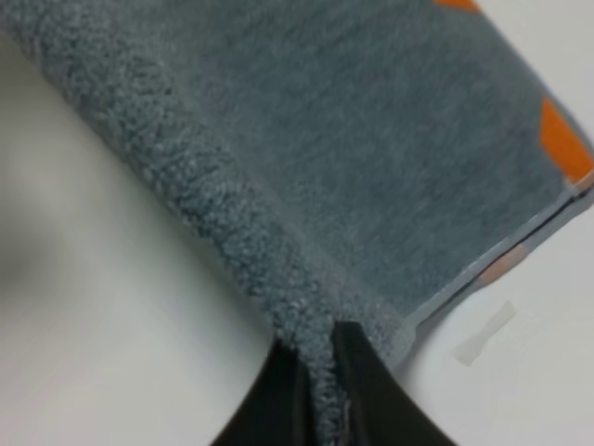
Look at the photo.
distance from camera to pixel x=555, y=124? Around 308mm.
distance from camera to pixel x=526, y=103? Around 309mm.
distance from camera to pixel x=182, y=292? Around 284mm.
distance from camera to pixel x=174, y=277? Around 284mm.
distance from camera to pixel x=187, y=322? Around 282mm.
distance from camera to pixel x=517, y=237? Around 296mm.
